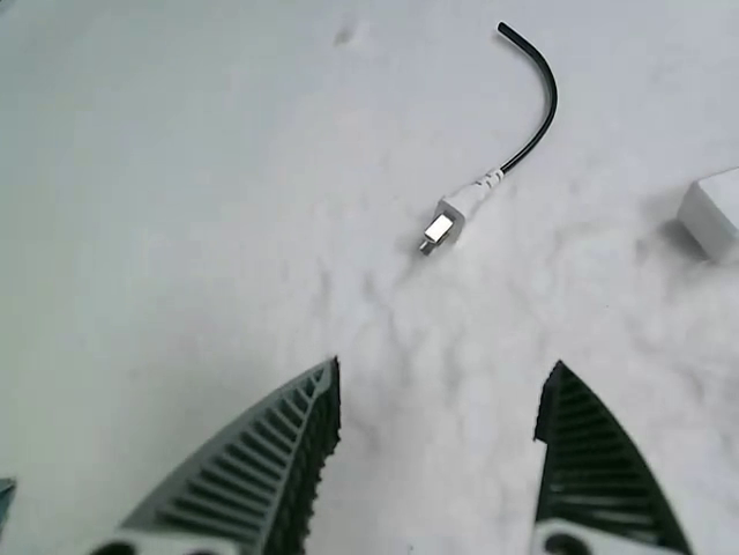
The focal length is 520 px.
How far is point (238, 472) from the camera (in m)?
0.091
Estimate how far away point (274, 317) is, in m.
0.203
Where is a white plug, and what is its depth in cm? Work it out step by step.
Pixel: (709, 208)
Opposite edges: (708, 177), (708, 253)
Size in pixels = 253 − 177 = 76 px
Real size ≈ 2.5 cm
Depth = focal length × real size / size in pixels = 520 × 2.5 / 76 = 17.1 cm
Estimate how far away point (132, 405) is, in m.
0.198
